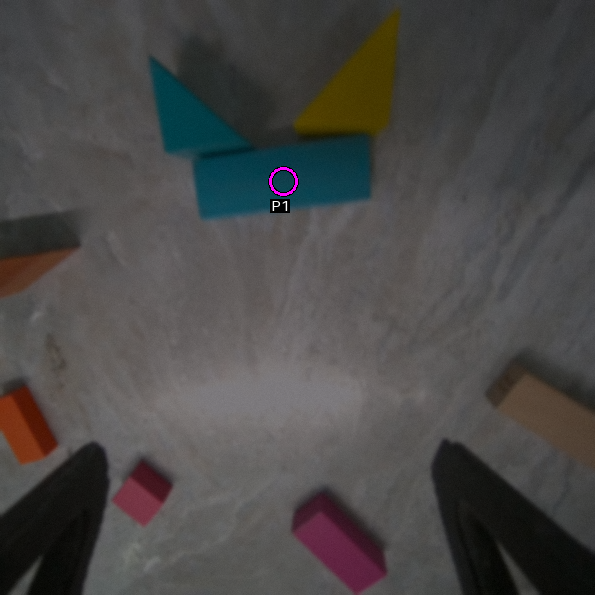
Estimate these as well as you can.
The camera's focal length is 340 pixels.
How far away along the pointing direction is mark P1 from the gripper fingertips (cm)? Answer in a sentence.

To be level with mark P1, the gripper must still advance 11 cm.

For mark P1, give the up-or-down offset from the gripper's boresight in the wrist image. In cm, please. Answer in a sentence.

To bring the jaws onto mark P1 vertically in the wrist view, the gripper should travel 6 cm up.

